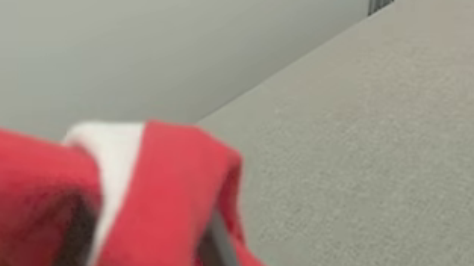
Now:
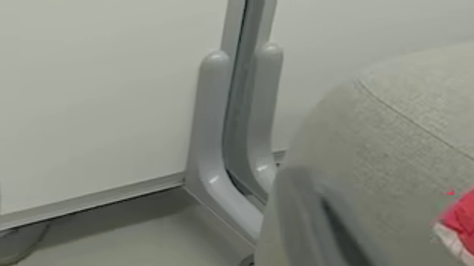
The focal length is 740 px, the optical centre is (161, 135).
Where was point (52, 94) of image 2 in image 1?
out of view
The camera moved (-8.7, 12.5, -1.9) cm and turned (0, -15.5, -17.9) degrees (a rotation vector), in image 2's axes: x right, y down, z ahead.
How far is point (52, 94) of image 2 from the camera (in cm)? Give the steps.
In image 1: out of view, so can't triangulate
Depth ≈ 77.1 cm
